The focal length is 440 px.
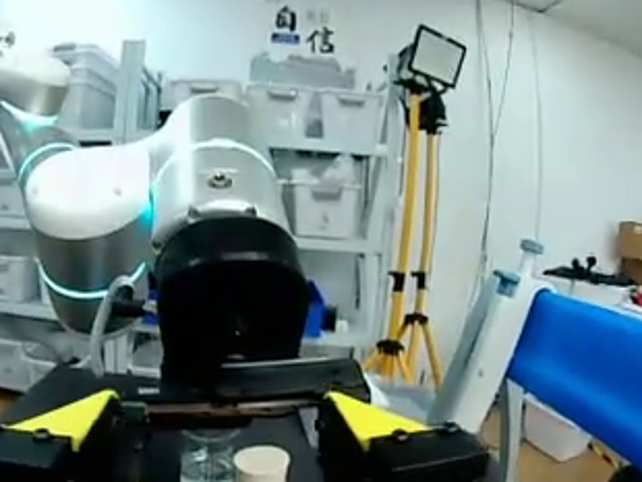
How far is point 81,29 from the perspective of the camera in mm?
2103

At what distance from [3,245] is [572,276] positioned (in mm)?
3196

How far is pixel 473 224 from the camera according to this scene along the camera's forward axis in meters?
2.562

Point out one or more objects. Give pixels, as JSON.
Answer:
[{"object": "small clear beaker", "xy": [210, 468]}]

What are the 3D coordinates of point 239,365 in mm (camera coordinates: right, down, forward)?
(-38, 60, 202)

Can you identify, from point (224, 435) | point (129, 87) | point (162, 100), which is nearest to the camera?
point (224, 435)

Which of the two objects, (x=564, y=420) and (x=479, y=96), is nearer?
(x=564, y=420)

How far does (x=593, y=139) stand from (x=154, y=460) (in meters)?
3.358

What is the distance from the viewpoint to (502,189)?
2.608 m

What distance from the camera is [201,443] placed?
38.8cm

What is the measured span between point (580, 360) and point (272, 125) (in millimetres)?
1757

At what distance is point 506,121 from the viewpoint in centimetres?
259.3

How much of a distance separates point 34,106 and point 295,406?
1.937 feet

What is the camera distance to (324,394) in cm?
20.1

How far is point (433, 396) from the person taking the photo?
2.141ft

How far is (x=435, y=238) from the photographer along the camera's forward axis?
2528 millimetres

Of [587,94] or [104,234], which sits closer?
[104,234]

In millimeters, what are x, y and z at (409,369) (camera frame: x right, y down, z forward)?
(434, 596, 1983)
